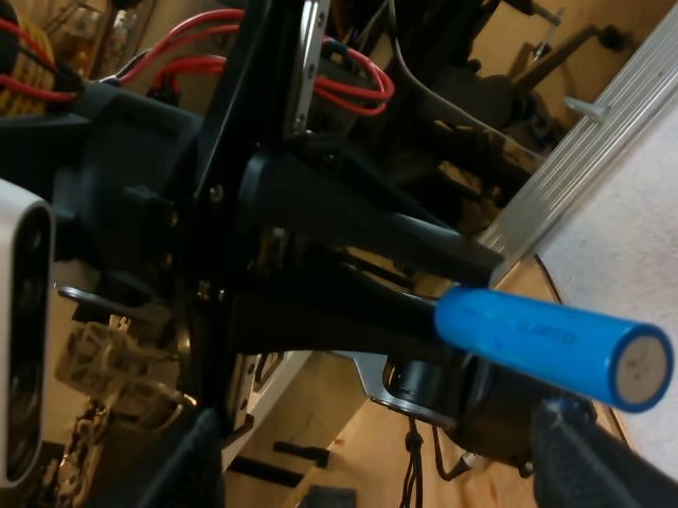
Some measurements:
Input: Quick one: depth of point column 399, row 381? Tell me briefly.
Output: Looks like 0.503 meters.
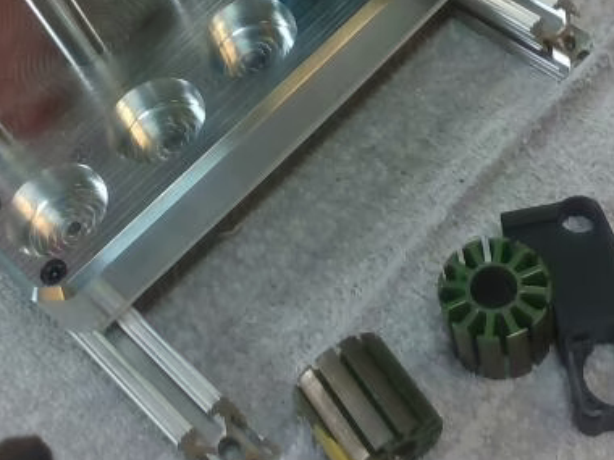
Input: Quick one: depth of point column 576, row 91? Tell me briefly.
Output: Looks like 0.423 meters.
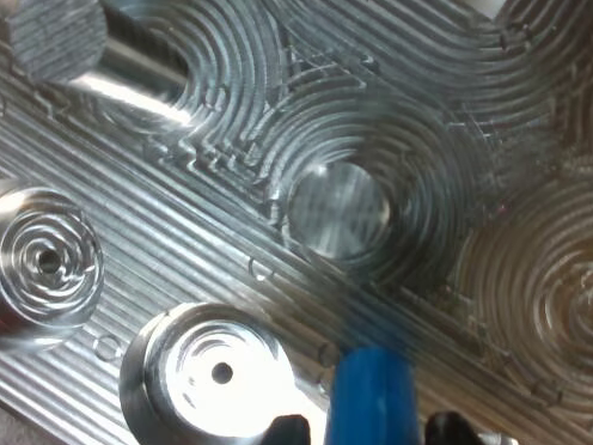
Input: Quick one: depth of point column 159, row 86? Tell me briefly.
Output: Looks like 0.159 meters.
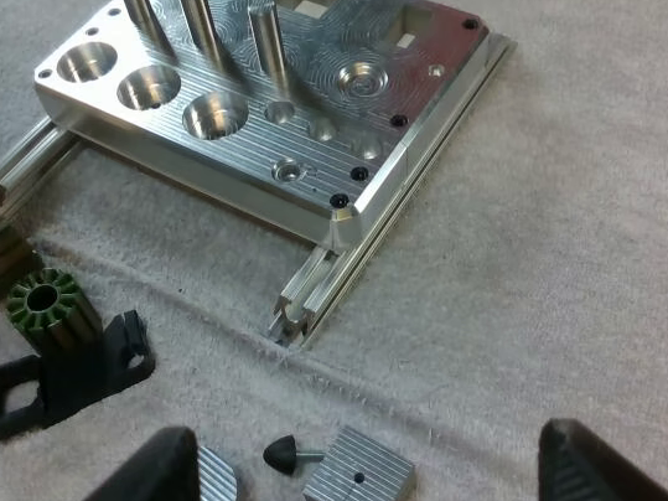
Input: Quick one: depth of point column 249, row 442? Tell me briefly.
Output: Looks like 0.401 meters.
